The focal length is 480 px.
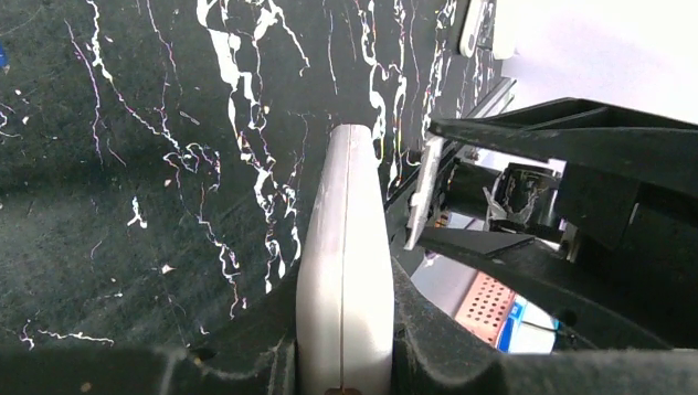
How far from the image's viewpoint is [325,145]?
326mm

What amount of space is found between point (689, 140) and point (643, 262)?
0.057 metres

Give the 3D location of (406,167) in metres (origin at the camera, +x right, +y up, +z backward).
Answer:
(0.056, 0.029, -0.466)

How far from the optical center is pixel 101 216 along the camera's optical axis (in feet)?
0.626

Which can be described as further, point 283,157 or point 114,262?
point 283,157

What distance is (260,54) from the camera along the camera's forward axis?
0.810ft

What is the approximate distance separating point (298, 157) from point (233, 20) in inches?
3.85

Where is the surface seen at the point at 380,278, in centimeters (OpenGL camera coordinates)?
(0.6, -1.5, -8.8)

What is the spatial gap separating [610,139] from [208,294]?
0.678 feet

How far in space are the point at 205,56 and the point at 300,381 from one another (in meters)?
0.171

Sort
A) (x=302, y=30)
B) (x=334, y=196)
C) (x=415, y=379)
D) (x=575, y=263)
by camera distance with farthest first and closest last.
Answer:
(x=302, y=30)
(x=575, y=263)
(x=334, y=196)
(x=415, y=379)

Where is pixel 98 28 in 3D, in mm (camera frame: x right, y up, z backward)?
(-89, 60, -171)

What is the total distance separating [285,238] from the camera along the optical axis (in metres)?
0.312

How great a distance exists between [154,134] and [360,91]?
17.8 centimetres

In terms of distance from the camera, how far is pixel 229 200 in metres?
0.255

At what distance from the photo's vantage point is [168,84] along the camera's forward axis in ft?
0.664

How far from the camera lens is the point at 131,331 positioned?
21.9cm

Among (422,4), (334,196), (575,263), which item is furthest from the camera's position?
(422,4)

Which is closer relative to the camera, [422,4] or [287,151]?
[287,151]

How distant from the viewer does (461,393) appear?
45 millimetres

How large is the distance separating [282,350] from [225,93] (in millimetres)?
178

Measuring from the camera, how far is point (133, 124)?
0.634ft
